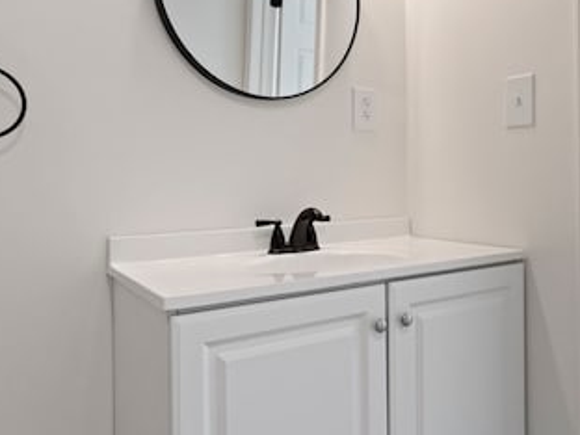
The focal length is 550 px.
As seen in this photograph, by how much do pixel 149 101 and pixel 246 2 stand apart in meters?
0.38

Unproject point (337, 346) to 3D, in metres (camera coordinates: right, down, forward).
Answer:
(0.10, 0.25, 1.11)

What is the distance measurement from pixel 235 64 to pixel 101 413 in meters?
0.90

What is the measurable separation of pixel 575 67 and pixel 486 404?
0.83 metres

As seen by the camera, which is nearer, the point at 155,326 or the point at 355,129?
the point at 155,326

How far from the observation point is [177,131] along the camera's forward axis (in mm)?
1394

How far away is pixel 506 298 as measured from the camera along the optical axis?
4.37 ft

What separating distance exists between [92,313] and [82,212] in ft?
0.75

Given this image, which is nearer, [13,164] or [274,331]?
[274,331]

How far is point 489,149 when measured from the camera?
1.44m

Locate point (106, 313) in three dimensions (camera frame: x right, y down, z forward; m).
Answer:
(-0.41, 0.21, 1.34)

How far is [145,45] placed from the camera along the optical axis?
1.34 metres

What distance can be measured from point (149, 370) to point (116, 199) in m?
0.43

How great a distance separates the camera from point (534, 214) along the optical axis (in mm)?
1330

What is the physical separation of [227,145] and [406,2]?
0.79 m

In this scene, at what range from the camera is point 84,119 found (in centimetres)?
129

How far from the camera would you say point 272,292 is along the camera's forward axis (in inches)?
40.8

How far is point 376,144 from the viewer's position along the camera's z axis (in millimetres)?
1695

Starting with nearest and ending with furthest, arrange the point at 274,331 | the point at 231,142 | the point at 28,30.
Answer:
the point at 274,331 → the point at 28,30 → the point at 231,142

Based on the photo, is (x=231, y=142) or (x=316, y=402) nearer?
(x=316, y=402)

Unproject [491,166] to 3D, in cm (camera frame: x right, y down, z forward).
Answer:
(55, -14, 144)

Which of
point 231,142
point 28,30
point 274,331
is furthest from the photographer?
point 231,142

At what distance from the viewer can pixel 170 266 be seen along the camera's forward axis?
4.29 ft
